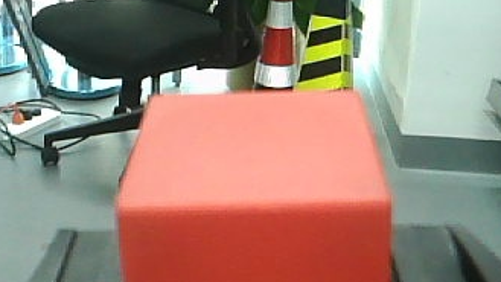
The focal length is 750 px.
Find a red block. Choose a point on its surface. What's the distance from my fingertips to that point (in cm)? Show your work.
Where the fingertips would meet: pixel (250, 259), depth ≈ 12.0 cm
Red block: pixel (253, 205), depth ≈ 8.3 cm
Forward = object depth − fingertip depth = 8.3 − 12.0 = -3.7 cm
Right of the fingertips ≈ 0.0 cm
Down from the fingertips ≈ -1.5 cm
Straight-line distance = √(forward² + right² + down²) = √((-3.7)² + 0.0² + (-1.5)²) = 4.0 cm
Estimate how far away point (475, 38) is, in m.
2.210
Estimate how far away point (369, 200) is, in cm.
8.4
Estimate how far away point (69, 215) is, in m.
2.036
